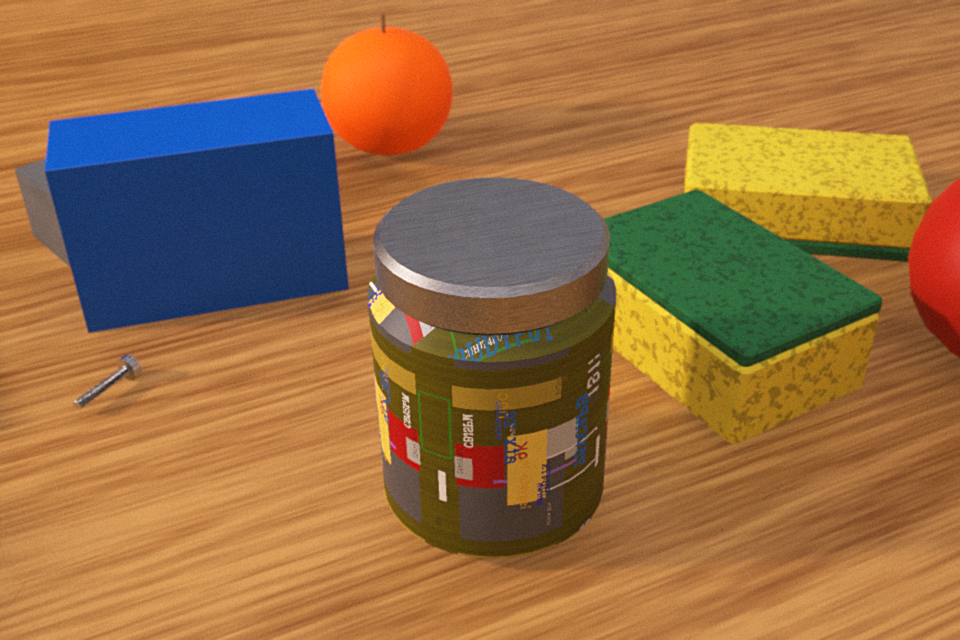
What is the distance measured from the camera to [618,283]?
1.302ft

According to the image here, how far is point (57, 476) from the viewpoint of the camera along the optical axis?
0.361 meters

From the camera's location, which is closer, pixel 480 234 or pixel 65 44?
pixel 480 234

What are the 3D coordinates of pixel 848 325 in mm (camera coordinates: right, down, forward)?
(128, 2, 369)

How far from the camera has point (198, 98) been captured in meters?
0.633

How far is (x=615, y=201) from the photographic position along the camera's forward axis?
1.699 ft

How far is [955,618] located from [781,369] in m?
0.094

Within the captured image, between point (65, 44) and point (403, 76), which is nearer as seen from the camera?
point (403, 76)

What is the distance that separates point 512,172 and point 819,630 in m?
0.304

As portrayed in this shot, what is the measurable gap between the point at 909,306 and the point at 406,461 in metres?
0.240

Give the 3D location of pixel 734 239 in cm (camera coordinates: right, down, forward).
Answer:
(9.7, -3.1, 40.6)

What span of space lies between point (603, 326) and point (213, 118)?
0.212 meters

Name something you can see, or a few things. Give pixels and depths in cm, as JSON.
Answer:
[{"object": "bolt", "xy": [124, 370], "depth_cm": 40.0}, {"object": "jar", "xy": [492, 363], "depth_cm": 27.8}]

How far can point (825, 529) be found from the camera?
335 millimetres

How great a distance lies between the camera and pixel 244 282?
0.439 m

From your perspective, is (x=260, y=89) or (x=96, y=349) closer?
(x=96, y=349)

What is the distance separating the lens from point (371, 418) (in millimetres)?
384

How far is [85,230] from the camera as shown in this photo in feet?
1.335
